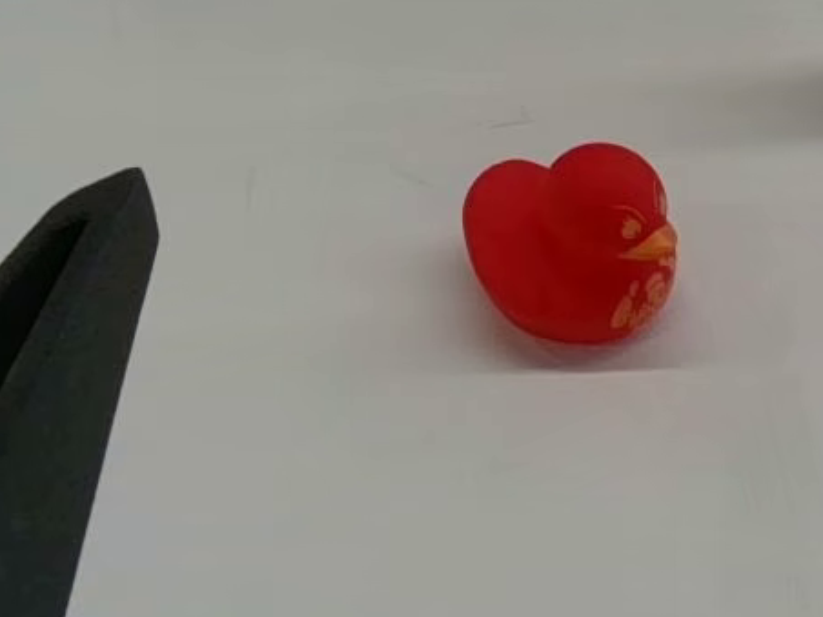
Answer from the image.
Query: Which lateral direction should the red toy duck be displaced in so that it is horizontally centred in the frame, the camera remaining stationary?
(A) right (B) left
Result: B
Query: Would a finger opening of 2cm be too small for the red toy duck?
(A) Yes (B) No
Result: A
